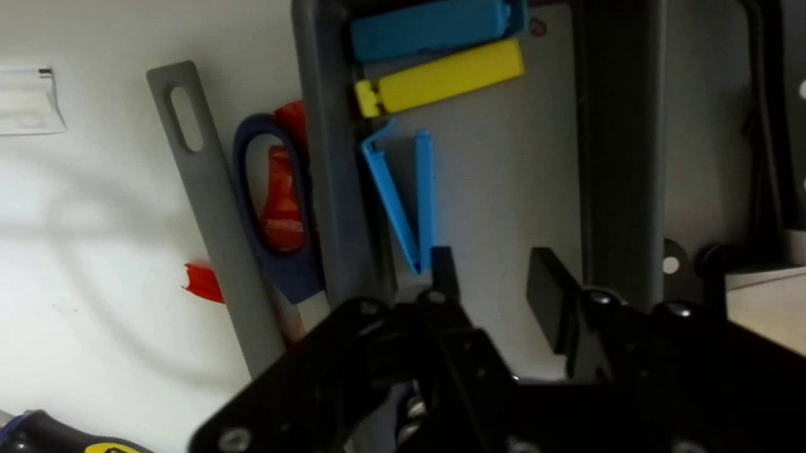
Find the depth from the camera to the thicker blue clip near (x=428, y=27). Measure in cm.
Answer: Estimated at 15.5 cm.
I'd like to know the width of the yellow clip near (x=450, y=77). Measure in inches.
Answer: I'd say 0.6 in.
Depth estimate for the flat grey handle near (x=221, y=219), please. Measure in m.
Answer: 0.191 m, roughly.
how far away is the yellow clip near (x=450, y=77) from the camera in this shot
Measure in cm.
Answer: Maybe 17.2 cm.
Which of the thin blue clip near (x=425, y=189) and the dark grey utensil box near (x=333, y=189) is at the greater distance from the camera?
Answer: The thin blue clip is deeper.
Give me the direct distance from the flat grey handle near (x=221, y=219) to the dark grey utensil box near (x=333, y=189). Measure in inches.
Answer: Estimated: 2.6 in.
